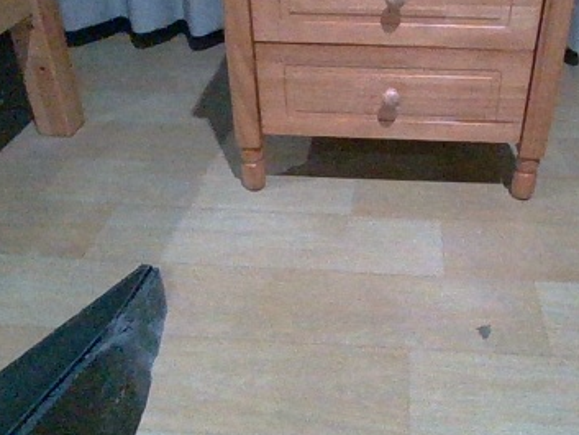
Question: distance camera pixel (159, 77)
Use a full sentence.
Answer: The depth of pixel (159, 77) is 136.9 cm.

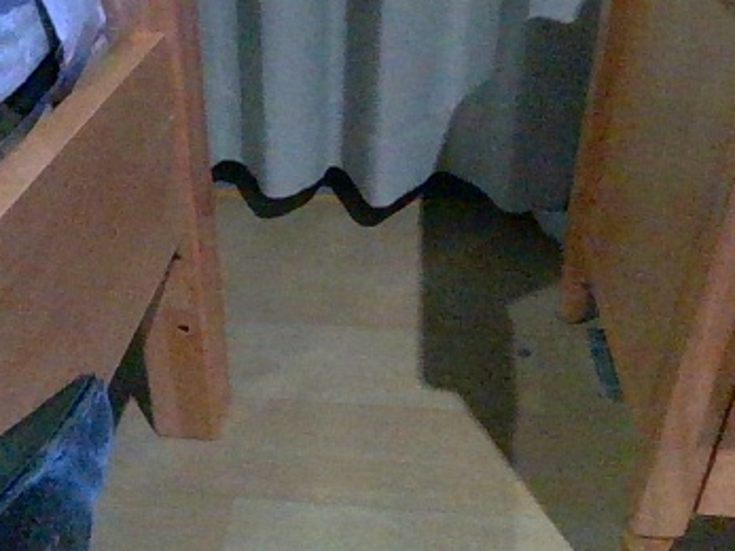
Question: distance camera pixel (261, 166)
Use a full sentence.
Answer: The depth of pixel (261, 166) is 106.4 cm.

